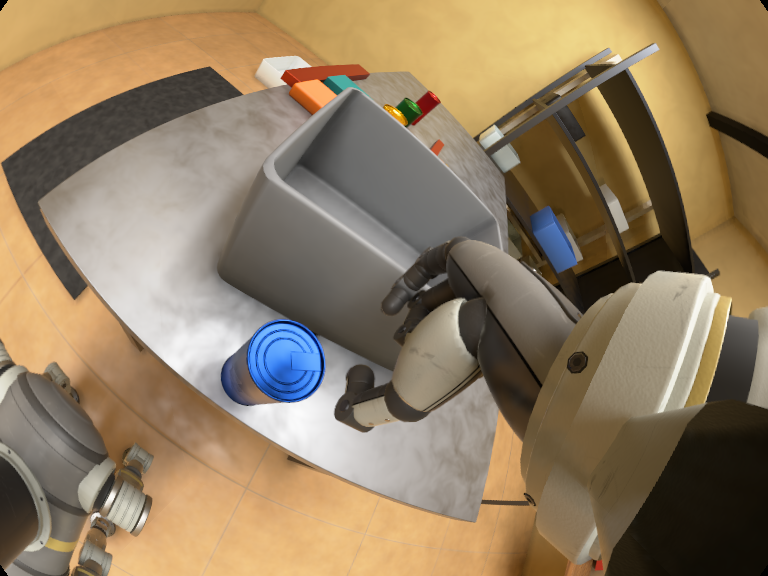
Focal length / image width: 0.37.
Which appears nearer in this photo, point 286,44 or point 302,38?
point 286,44

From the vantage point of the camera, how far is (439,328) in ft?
0.257

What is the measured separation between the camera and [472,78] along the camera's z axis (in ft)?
7.067

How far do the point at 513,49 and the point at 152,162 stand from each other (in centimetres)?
297.4

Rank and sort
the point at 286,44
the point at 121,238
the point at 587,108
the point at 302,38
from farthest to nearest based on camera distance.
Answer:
1. the point at 302,38
2. the point at 286,44
3. the point at 587,108
4. the point at 121,238

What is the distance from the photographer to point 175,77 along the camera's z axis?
3.682 feet

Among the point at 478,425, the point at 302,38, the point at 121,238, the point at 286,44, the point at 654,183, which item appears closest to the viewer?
the point at 121,238

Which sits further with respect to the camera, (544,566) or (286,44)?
(286,44)

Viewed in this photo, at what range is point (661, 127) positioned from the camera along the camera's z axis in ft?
5.165

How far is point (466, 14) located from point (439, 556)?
4.160 metres

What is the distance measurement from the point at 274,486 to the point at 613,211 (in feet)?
10.532

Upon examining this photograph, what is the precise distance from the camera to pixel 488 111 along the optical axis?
2334mm

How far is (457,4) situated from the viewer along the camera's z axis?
1648 mm

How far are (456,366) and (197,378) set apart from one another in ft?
0.920

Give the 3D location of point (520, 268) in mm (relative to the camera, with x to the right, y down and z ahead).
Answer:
(42, -6, 80)

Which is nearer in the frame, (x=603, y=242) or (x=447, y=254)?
(x=447, y=254)

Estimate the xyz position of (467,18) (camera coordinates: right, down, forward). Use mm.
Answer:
(777, -2507, 1727)

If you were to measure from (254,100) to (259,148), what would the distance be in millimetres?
148

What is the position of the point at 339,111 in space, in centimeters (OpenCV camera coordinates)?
(-6.4, -25.5, 35.5)

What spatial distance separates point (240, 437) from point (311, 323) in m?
0.853

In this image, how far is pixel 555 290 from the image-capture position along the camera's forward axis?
7.0 cm

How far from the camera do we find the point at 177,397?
76.6 cm

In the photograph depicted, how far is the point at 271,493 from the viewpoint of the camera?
2.718ft
